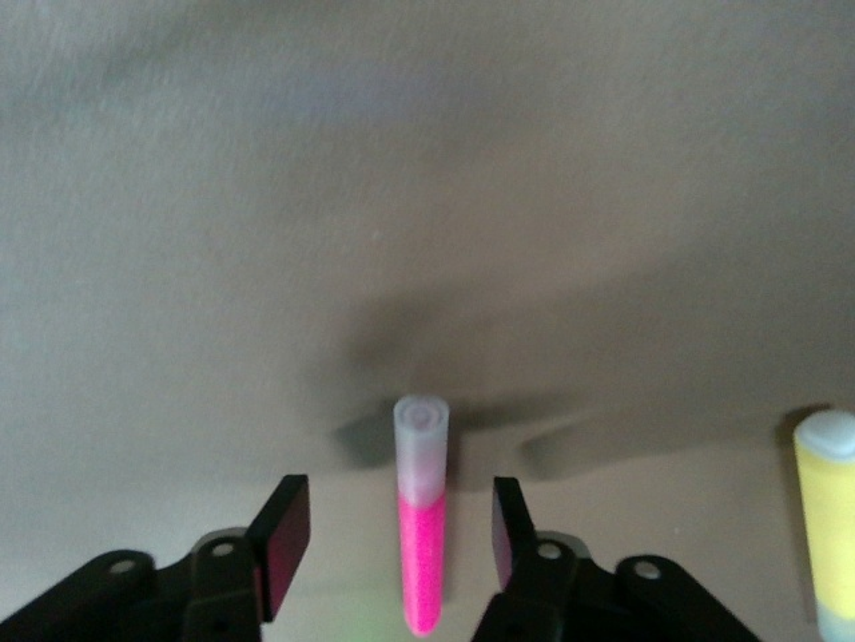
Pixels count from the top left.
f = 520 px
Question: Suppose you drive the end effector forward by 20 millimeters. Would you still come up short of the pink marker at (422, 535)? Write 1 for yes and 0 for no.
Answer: 0

